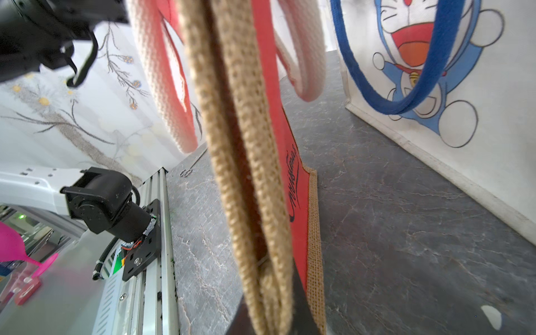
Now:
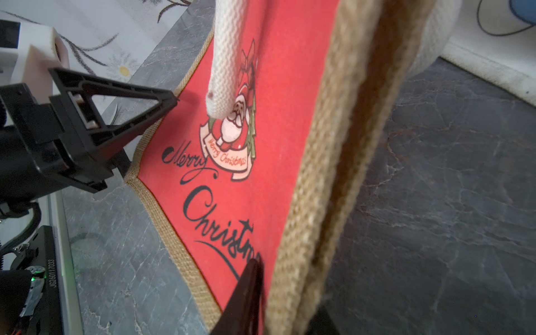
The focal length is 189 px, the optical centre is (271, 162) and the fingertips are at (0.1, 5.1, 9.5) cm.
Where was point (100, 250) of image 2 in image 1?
[187, 211]
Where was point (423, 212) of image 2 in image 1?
[349, 188]
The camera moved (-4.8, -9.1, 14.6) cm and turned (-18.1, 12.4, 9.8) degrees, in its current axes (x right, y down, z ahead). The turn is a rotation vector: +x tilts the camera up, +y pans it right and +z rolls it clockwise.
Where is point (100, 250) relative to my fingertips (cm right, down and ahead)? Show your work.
In image 1: (187, 211)
Lens distortion: small
Without the rotation = (187, 211) rotated by (18.1, -12.4, -9.8) degrees = (143, 171)
Shift in y = 171 - 250 = -79 px
Pixels from centre = 171 - 162 = 9 px
Depth = (focal length * move down - pixels from centre * move ahead) / shift = (189 * (-9.1) - 9 * 14.6) / (-79) = (-1719.9 - 131.4) / (-79) = -1851.3 / (-79) = 23.4 cm
Right of the camera ≈ -21.2 cm
Down from the camera ≈ 10.2 cm
Offset = (right, down, depth) - fingertips = (-21.2, 10.2, 23.4) - (0.1, 5.1, 9.5) = (-21.3, 5.1, 13.9) cm
Would closing now pinch that exact spot? no
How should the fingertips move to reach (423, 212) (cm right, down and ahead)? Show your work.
In image 1: (349, 188)
Lens distortion: small
Without the rotation = (349, 188) rotated by (18.1, -12.4, -9.8) degrees = (303, 118)
Shift in x = 303 - 423 = -120 px
Pixels from centre = 303 - 271 = 32 px
Depth = (focal length * move right - pixels from centre * move ahead) / shift = (189 * (-4.8) - 32 * 14.6) / (-120) = (-907.2 - 467.2) / (-120) = -1374.4 / (-120) = 11.5 cm
Right of the camera ≈ 9.3 cm
Down from the camera ≈ 2.8 cm
Offset = (right, down, depth) - fingertips = (9.3, 2.8, 11.5) - (0.1, 5.1, 9.5) = (9.2, -2.3, 2.0) cm
Would closing now pinch that exact spot? no
